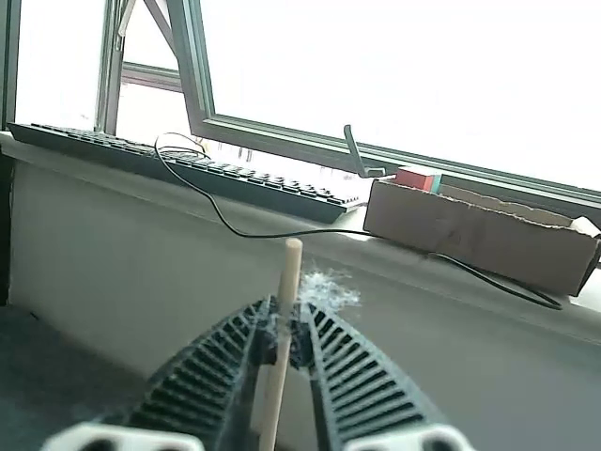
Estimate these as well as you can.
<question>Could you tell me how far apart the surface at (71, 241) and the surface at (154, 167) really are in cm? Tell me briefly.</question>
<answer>Estimated: 21.1 cm.</answer>
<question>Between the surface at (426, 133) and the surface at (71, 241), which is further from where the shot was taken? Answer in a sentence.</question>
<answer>The farther one is the surface at (426, 133).</answer>
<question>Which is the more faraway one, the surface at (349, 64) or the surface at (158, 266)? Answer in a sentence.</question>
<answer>That would be the surface at (349, 64).</answer>
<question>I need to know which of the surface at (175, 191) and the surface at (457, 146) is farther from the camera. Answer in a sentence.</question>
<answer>That would be the surface at (457, 146).</answer>
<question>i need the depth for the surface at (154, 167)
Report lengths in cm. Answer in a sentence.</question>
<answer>The depth is 46.3 cm.</answer>
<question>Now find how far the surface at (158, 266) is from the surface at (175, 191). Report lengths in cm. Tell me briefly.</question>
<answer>approx 11.5 cm</answer>
